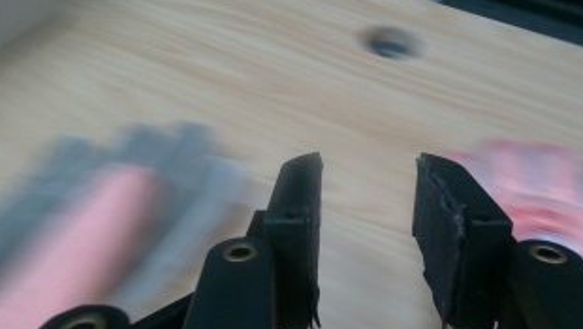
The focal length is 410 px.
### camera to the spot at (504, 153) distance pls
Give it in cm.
Around 27.1 centimeters.

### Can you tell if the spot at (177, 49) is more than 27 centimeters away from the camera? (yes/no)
yes

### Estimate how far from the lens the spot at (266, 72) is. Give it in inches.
It's about 12.9 inches away.

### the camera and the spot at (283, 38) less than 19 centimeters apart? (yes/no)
no

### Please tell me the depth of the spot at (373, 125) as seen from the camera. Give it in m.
0.290 meters.

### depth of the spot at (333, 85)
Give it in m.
Roughly 0.318 meters from the viewpoint.

